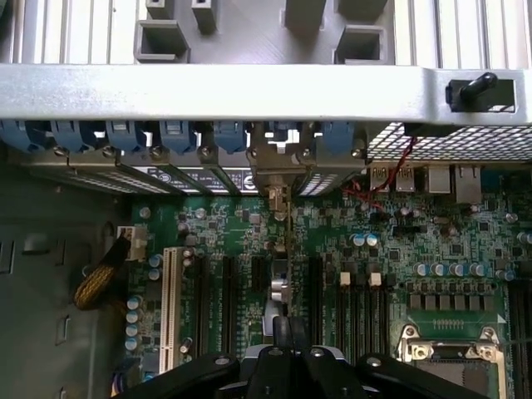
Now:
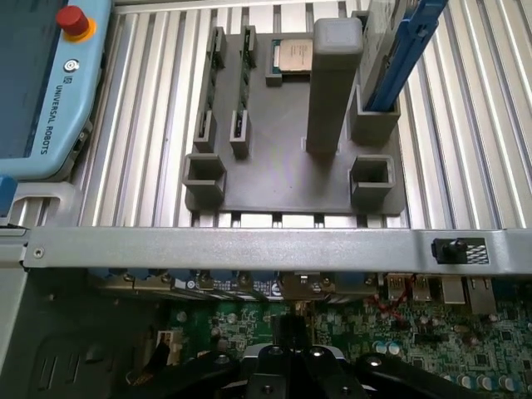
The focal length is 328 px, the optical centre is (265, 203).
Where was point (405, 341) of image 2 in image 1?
[383, 233]
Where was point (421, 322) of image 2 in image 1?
[401, 214]
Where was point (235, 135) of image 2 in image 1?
[198, 1]
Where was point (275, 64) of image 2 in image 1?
out of view
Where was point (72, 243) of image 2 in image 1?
out of view
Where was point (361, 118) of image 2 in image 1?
out of view
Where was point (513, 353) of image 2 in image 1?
[487, 243]
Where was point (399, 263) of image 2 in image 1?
[405, 109]
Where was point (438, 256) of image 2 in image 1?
[453, 102]
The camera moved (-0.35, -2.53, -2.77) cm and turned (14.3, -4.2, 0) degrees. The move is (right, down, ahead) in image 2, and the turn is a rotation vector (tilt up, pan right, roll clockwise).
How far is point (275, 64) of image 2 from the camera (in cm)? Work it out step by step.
Same point in image 1: out of view, so can't triangulate
Depth by eye ≈ 35.4 cm
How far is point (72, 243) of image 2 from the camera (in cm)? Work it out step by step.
Same point in image 1: out of view, so can't triangulate
Depth by eye ≈ 13.3 cm
